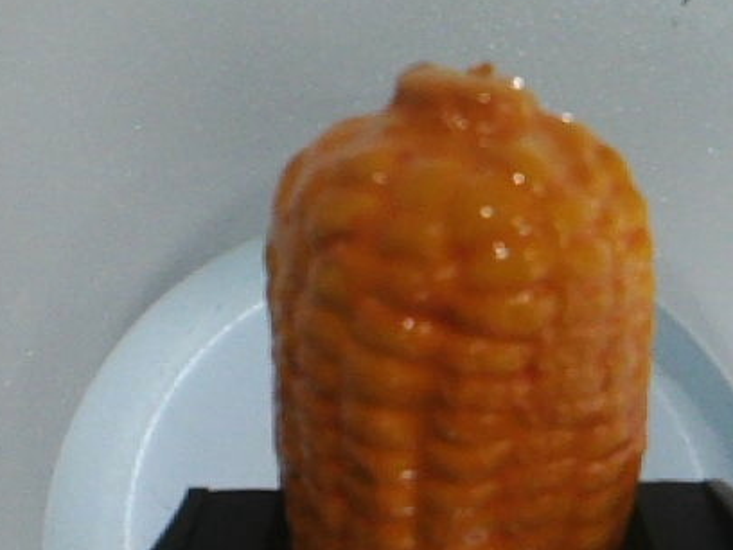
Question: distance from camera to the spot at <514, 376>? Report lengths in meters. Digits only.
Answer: 0.09

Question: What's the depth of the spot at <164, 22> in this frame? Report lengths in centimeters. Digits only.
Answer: 24

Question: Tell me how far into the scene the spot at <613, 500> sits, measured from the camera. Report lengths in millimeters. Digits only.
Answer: 98

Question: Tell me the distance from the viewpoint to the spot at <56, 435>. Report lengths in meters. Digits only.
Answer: 0.25

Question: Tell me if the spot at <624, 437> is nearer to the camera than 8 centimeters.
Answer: no

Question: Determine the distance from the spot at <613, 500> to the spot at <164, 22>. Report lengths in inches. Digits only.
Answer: 7

